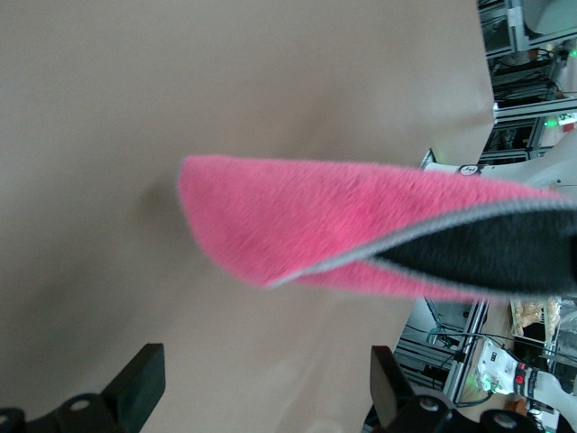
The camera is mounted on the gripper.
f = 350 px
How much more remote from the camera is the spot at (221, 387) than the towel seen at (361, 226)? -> ~0.273 meters
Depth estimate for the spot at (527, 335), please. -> ~1.818 meters
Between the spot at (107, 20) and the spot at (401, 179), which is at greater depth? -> the spot at (107, 20)
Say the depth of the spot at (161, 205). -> ~0.427 meters
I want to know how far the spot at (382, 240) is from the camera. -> ~0.225 meters
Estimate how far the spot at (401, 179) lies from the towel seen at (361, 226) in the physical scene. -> ~0.041 meters
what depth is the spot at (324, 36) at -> ~0.627 meters
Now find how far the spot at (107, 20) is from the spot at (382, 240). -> ~0.375 meters
